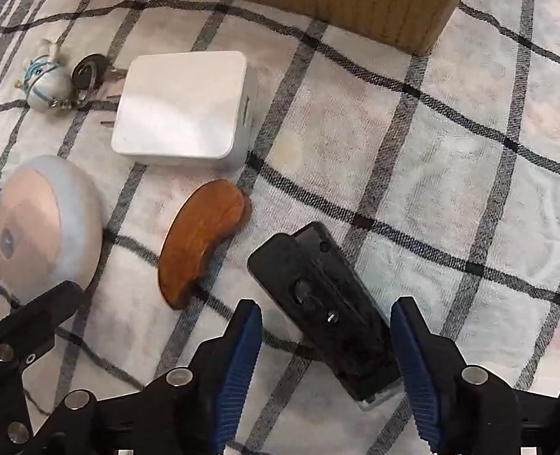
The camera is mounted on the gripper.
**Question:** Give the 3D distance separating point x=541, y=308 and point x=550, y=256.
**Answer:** Approximately 24 millimeters

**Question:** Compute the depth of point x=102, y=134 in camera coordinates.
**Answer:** Approximately 158 millimeters

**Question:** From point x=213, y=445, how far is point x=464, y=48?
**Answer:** Approximately 178 millimeters

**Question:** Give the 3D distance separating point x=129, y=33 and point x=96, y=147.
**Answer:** Approximately 63 millimeters

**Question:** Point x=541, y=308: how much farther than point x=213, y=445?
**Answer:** Approximately 61 millimeters

